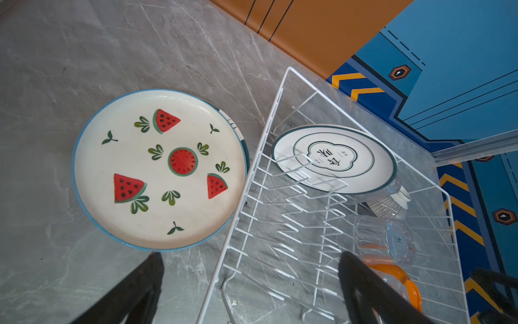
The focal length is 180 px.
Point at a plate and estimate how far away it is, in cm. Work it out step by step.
Pixel: (160, 158)
Endpoints: (133, 246), (182, 92)
Apparent span = √((182 − 133)² + (246 − 92)²) = 162 px
Actual span ≈ 19.8 cm
Distance = focal length × actual span ÷ apparent span = 180 × 19.8 ÷ 162 = 22.0 cm
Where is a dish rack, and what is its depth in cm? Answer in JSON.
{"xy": [288, 238], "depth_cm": 32.9}
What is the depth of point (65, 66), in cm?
25.3
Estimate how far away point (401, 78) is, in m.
0.501
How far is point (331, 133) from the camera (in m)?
0.244
